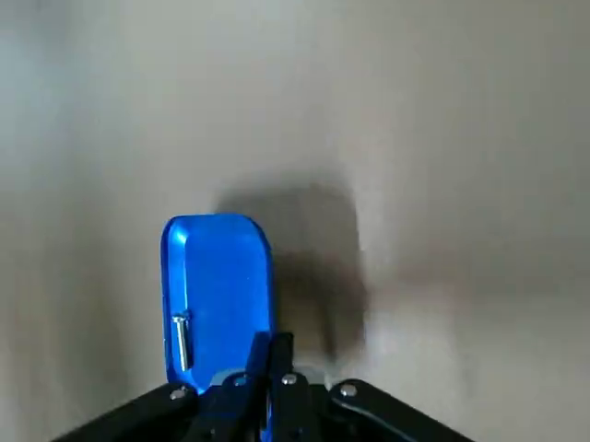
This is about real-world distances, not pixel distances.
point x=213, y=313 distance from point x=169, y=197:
10.6 centimeters
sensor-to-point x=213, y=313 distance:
16.8 centimeters
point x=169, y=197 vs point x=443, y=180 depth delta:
9.2 centimeters
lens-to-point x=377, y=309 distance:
17.1 centimeters
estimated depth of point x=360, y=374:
17.9 centimeters
